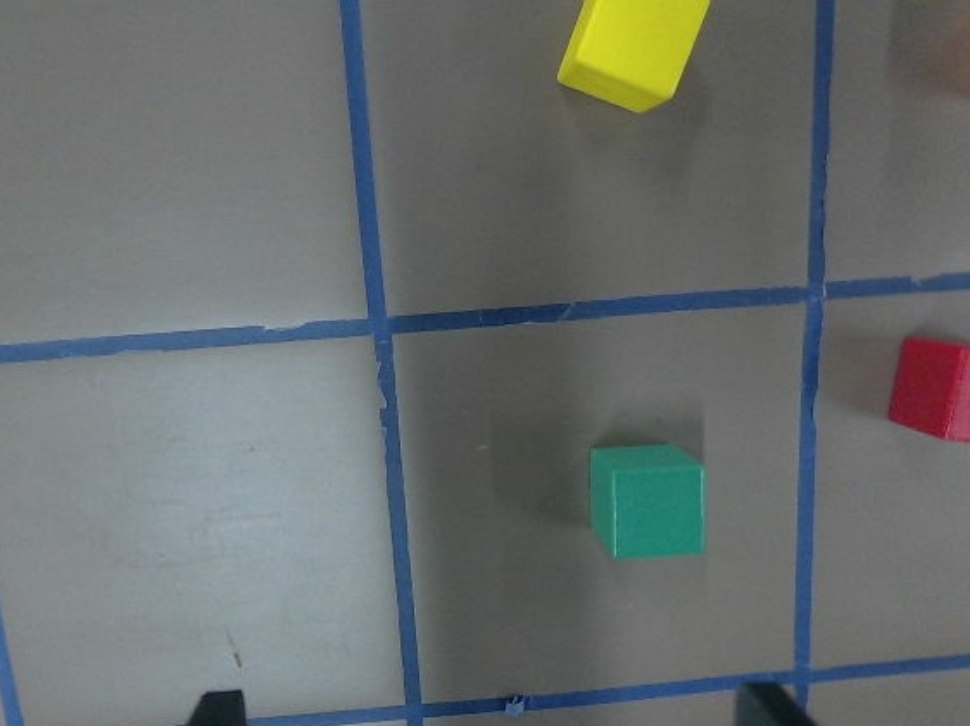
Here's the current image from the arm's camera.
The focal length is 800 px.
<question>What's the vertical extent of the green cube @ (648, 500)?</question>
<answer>5.0 cm</answer>
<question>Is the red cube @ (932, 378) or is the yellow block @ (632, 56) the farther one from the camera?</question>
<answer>The red cube</answer>
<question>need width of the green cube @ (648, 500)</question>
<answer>5.7 cm</answer>
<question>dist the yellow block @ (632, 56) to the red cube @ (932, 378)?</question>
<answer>23.4 cm</answer>
